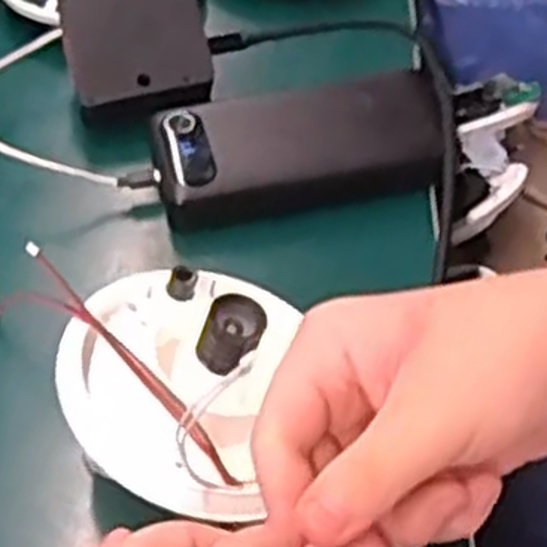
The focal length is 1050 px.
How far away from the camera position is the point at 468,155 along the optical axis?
86.1cm

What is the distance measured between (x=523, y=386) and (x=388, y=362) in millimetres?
43

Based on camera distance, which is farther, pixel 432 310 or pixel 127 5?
pixel 127 5

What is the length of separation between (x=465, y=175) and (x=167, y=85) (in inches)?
13.75

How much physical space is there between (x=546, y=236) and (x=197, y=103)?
0.414 meters

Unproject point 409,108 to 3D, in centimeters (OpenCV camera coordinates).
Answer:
(7.1, -8.7, 57.2)

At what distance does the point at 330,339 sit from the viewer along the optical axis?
1.181 feet

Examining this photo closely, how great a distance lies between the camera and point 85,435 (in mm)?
398

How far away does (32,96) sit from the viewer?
2.077 feet

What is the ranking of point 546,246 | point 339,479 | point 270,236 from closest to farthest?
point 339,479, point 270,236, point 546,246

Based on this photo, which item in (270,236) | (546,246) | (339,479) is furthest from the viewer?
(546,246)

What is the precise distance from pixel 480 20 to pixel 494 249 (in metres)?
0.199

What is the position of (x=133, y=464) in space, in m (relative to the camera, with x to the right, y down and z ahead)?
(-0.054, 0.073, 0.397)

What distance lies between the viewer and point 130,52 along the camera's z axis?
1.900 ft

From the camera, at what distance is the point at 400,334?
13.96 inches

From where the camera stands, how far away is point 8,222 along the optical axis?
563 millimetres

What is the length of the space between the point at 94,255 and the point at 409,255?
16.5 cm

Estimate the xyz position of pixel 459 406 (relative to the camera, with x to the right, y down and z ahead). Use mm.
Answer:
(59, 43, 344)

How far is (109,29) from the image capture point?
581mm

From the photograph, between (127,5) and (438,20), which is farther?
(438,20)

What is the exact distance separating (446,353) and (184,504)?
0.117 m

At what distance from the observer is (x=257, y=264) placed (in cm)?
55.0
